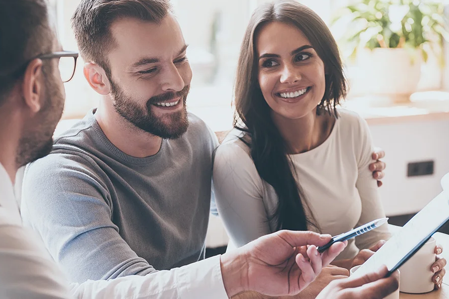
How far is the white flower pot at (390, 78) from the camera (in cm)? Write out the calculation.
Opposite edges: (358, 72), (420, 72)
True span ≈ 33.0 cm
Span in the image = 420 − 358 = 62 px
Focal length ≈ 590 px
Distance = focal length × true span / span in the image = 590 × 33.0 / 62 = 314.0 cm
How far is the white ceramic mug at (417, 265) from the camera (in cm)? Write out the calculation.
Opposite edges: (431, 237), (431, 291)
True span ≈ 10.8 cm
Span in the image = 291 − 237 = 54 px
Distance = focal length × true span / span in the image = 590 × 10.8 / 54 = 118.0 cm
